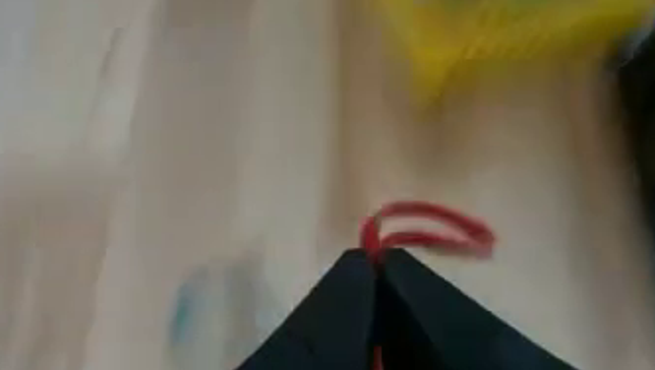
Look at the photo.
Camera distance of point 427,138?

That's 23.2 cm.

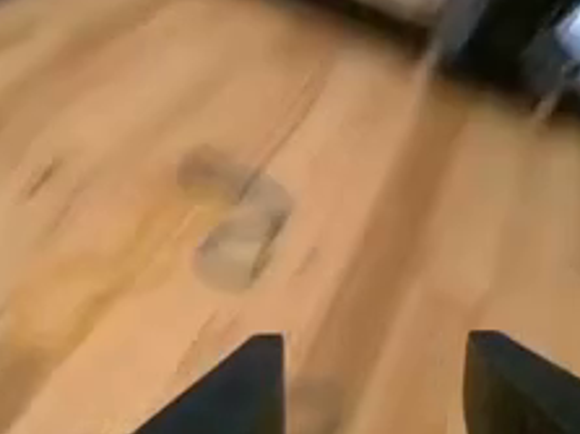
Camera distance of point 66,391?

That's 36.6 cm.

